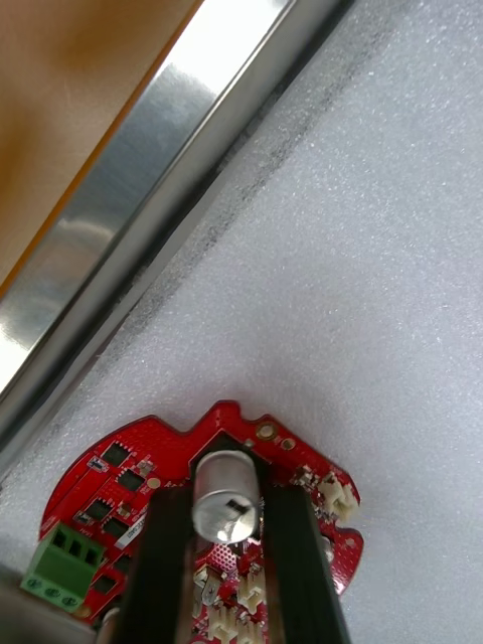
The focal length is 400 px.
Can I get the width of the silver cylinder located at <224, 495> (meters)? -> 0.016 meters
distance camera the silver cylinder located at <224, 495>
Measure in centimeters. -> 8.9 centimeters
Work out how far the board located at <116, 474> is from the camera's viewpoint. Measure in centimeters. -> 10.8 centimeters
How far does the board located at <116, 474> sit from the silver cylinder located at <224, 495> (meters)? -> 0.035 meters
